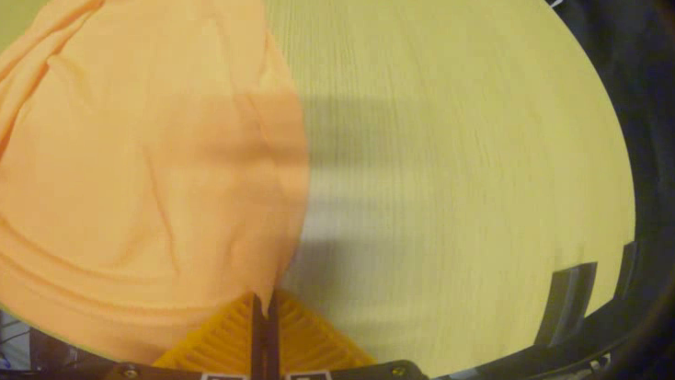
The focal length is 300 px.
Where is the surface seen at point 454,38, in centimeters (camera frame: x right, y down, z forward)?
(11.0, -13.9, 20.8)

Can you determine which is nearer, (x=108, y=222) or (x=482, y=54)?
(x=108, y=222)

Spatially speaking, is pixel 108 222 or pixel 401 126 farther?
pixel 401 126

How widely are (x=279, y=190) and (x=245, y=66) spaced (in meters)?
0.088

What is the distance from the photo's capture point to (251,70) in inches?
6.14

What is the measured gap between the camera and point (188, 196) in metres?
0.130

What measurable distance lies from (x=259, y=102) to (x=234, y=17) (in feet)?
0.275

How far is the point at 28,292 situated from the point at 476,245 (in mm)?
269

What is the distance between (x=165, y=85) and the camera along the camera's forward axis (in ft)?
0.462

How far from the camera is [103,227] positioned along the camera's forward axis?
0.114m

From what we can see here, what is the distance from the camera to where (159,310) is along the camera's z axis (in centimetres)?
11.4

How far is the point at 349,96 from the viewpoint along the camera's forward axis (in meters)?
0.169

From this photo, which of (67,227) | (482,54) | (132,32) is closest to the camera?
(67,227)

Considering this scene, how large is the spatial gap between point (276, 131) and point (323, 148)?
2.7 cm

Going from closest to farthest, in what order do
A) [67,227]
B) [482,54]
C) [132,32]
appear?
[67,227]
[132,32]
[482,54]

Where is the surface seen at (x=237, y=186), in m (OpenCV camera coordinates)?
(-0.048, -0.002, 0.138)

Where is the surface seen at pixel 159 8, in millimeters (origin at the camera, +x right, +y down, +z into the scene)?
(-126, -158, 153)

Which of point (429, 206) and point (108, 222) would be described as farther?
point (429, 206)

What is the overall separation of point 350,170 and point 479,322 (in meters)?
0.134

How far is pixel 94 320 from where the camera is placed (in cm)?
10.1

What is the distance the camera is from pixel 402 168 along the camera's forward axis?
16.3 centimetres

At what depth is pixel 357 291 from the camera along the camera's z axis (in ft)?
0.463

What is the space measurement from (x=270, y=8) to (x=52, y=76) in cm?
17.7
